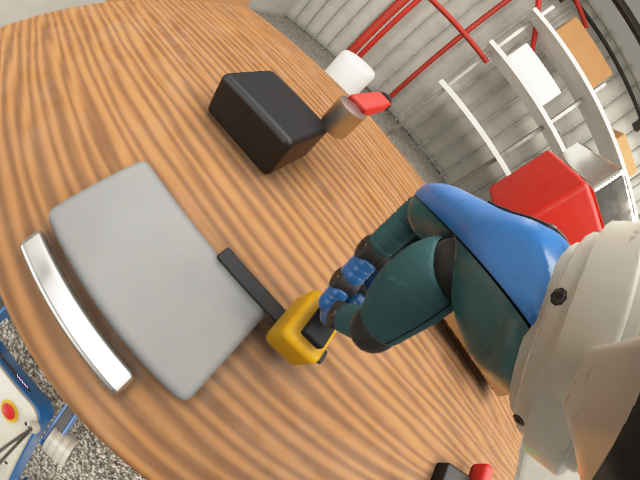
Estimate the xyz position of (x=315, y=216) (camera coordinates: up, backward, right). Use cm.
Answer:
(2.8, -30.8, -0.5)

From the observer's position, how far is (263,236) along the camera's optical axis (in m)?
0.25

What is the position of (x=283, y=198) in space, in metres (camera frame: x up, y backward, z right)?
(0.046, -0.290, -0.041)

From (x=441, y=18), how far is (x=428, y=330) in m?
3.51

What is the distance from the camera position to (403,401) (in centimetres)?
26.3

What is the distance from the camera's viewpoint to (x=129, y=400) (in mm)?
121

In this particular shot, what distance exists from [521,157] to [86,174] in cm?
372.8

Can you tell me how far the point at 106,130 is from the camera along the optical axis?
0.18m

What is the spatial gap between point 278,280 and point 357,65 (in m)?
2.07

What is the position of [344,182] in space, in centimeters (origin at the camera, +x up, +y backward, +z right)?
(8.4, -37.7, 3.6)

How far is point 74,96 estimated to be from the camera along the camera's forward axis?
165 millimetres

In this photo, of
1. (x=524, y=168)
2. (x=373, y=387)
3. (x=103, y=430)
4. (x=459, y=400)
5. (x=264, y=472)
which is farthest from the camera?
(x=524, y=168)

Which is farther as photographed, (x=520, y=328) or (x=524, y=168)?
(x=524, y=168)

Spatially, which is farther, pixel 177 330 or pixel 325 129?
pixel 325 129

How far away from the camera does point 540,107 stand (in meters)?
1.53

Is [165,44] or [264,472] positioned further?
[165,44]

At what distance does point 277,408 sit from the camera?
0.600 feet

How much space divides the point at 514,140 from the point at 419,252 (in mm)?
3567

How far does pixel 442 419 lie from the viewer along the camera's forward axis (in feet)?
0.95

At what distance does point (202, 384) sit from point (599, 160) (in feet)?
4.92

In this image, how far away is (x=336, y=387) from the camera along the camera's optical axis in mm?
224

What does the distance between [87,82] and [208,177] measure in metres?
0.21

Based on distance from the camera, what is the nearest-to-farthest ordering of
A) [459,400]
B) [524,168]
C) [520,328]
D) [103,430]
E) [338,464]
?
1. [520,328]
2. [103,430]
3. [338,464]
4. [459,400]
5. [524,168]
